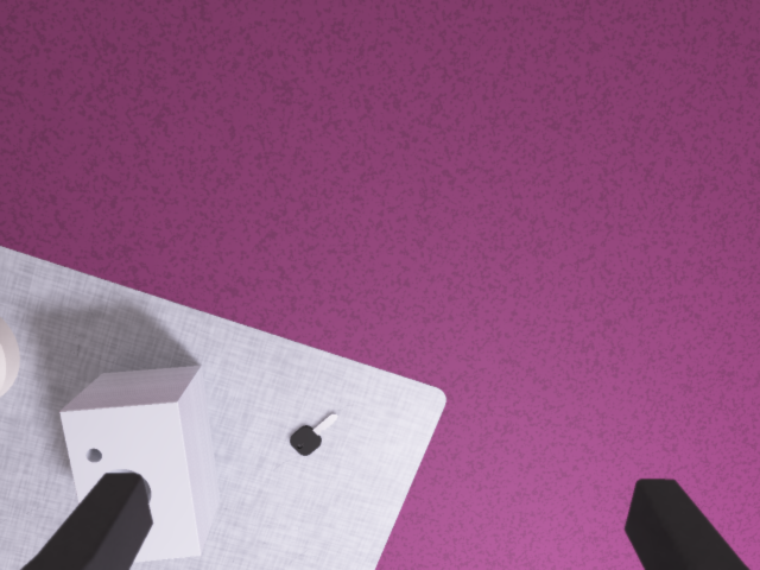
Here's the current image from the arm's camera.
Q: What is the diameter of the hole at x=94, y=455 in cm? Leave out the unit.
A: 1.1
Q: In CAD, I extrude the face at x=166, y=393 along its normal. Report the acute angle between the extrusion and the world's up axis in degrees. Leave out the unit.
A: 90
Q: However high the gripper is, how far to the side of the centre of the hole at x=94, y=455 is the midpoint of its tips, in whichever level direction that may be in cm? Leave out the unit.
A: 21.3
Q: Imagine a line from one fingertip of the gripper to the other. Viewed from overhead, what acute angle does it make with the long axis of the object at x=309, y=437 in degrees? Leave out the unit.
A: 41
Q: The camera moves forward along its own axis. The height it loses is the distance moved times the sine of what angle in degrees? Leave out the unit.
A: 76
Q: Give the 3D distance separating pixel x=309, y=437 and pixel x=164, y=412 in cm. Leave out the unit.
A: 12.4
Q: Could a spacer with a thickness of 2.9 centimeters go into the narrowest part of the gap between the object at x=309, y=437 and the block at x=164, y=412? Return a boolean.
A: true
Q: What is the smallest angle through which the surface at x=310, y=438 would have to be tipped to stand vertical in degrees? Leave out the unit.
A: 89
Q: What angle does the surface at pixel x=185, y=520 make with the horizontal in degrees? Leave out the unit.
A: 0
